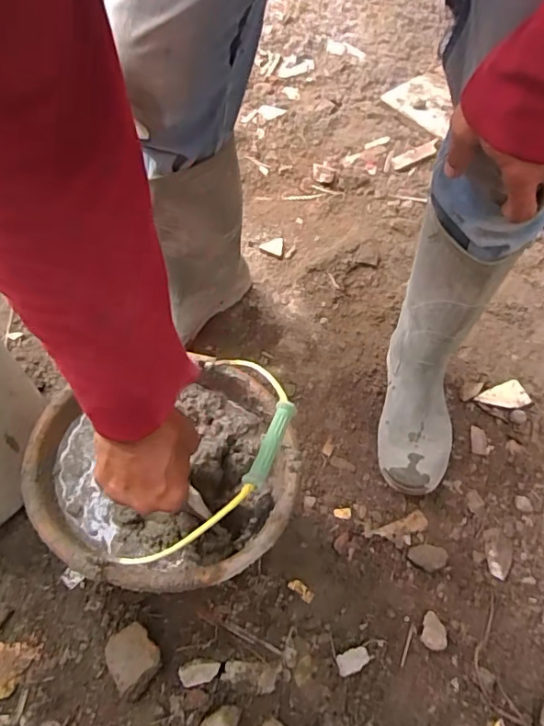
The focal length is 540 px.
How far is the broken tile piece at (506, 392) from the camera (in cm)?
85.4
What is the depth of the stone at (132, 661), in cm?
64.9
